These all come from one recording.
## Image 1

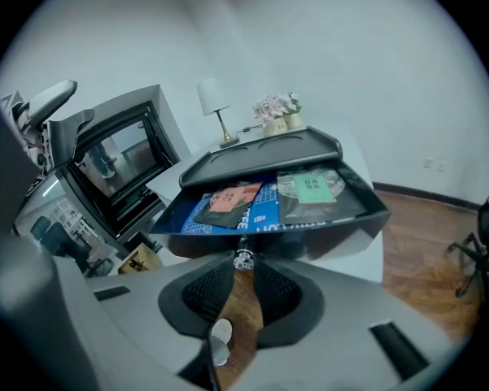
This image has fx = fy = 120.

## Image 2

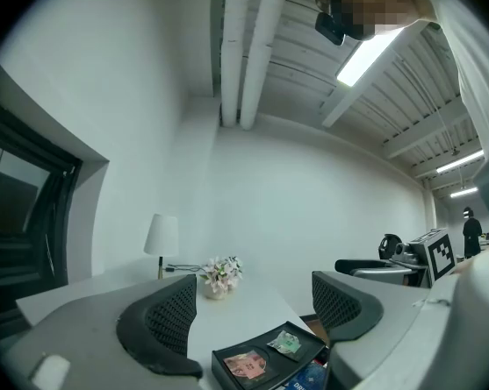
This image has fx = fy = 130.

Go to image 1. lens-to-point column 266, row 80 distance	867 millimetres
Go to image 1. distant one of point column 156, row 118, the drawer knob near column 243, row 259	point column 156, row 118
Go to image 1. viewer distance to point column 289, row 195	130 millimetres
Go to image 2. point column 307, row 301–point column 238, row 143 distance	2019 millimetres
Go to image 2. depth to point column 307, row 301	1156 millimetres
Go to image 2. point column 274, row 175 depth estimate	1435 millimetres
